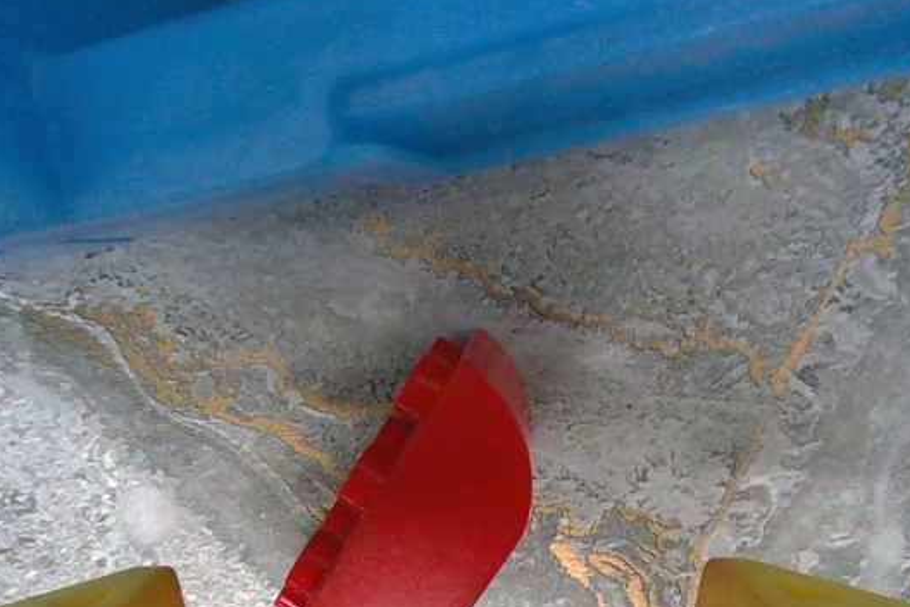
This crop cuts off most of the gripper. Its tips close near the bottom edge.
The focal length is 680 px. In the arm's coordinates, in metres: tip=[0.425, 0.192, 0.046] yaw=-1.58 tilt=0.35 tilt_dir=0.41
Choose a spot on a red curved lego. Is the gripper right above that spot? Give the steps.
Red curved lego: pixel (407, 557)
Spot straight below the gripper: (442, 597)
Gap right in the picture ≈ -0.004 m
Gap up in the picture ≈ 0.007 m
Picture right, in the arm's axes = (cos(yaw), sin(yaw)) = (cos(-1.58), sin(-1.58)) = (-0.009, -1.000)
Picture up, in the arm's axes = (-sin(yaw), cos(yaw)) = (1.000, -0.009)
Move = gap right · picture right + gap up · picture up = -0.004 · (-0.009, -1.000) + 0.007 · (1.000, -0.009) = (0.007, 0.004) m
New position = tip + move = (0.425, 0.192) + (0.007, 0.004) = (0.432, 0.196) m
Length of the move = √(0.007² + 0.004²) = 0.008 m
Lined up (within 0.02 m)? 0.008 < 0.02, so yes
